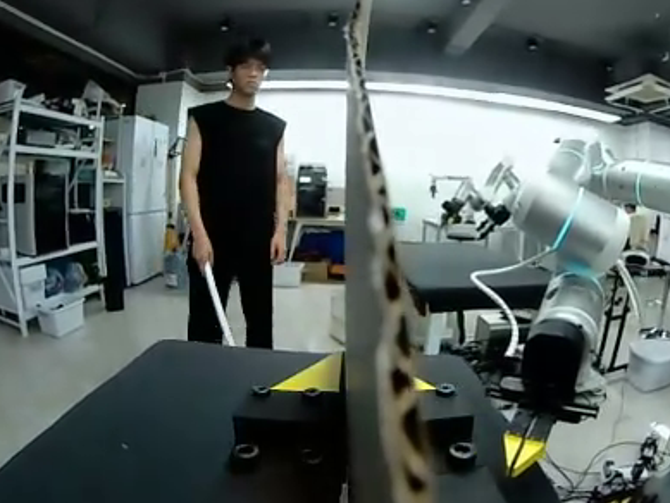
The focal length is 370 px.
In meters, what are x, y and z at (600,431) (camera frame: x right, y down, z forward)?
(1.296, 0.945, 1.296)

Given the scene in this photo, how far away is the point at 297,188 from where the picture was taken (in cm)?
448.0

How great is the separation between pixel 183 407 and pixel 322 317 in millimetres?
2653

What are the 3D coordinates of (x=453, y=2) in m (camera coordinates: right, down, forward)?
(1.313, -2.786, 3.230)

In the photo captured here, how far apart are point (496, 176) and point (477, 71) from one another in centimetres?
295.6

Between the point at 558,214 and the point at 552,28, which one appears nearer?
the point at 558,214

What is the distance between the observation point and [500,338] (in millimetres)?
2024

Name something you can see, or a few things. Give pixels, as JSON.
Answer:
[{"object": "cardboard", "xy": [379, 335]}]

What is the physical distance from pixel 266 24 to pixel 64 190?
10.584 feet

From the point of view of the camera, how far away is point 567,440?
4.292 feet

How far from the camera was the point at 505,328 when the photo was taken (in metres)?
2.025

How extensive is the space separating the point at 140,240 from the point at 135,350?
1.888 metres

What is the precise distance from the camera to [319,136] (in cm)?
480.8

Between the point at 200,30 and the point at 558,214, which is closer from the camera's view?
the point at 558,214

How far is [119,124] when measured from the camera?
3.355m

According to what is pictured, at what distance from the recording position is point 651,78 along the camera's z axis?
8.606 ft

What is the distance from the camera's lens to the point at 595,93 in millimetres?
3981

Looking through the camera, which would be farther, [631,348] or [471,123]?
[471,123]
